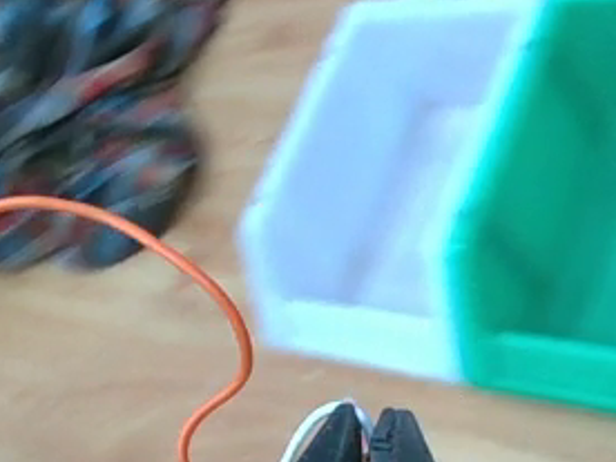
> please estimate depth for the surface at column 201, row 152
about 64.4 centimeters
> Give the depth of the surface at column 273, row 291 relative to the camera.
about 47.7 centimeters
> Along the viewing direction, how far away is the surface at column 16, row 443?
about 61.4 centimeters
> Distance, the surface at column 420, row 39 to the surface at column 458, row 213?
about 14.2 centimeters
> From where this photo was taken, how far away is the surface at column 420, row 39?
about 50.3 centimeters
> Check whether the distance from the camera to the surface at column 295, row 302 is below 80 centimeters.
yes
